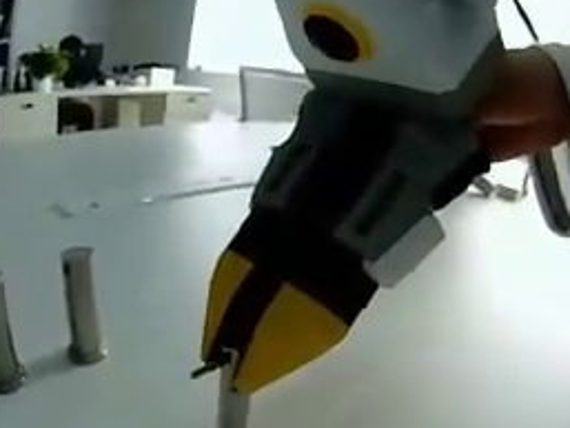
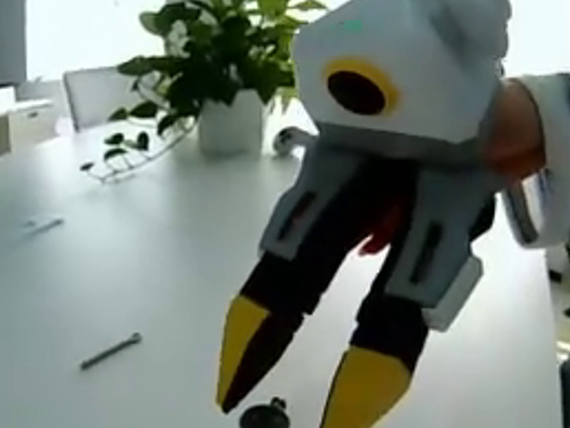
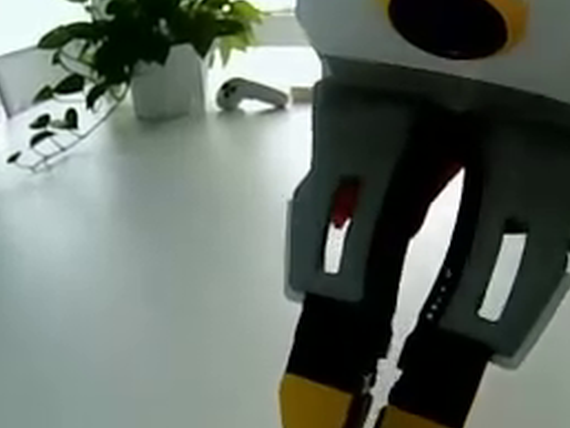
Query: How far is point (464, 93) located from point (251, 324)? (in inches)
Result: 8.1 inches
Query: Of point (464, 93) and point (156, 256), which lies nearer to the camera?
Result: point (464, 93)
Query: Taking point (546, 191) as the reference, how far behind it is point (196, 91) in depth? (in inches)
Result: 27.0 inches
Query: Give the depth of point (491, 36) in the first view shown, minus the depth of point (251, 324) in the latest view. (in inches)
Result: -5.1 inches
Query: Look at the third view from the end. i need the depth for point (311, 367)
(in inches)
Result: 10.7 inches
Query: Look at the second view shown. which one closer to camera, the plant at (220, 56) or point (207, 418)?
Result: point (207, 418)
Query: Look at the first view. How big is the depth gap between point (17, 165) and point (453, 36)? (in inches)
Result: 22.2 inches
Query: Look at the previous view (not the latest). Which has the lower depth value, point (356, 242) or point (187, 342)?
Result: point (356, 242)
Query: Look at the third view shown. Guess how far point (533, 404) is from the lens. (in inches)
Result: 8.1 inches
